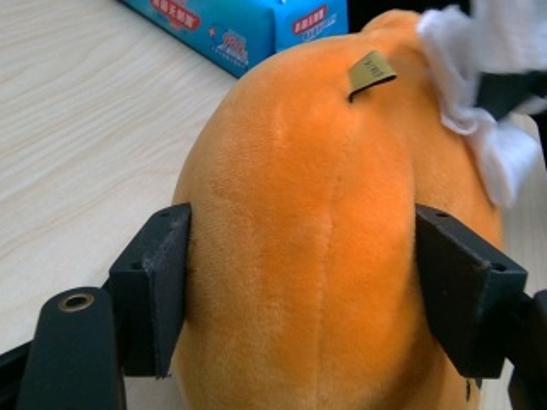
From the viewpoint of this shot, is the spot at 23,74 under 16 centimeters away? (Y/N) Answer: N.
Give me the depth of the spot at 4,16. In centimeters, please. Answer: 27.9
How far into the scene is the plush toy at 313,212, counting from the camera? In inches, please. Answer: 3.1
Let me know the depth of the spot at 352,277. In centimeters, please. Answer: 7.5
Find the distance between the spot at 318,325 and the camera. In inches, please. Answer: 2.9
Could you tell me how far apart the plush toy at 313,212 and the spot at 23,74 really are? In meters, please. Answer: 0.251
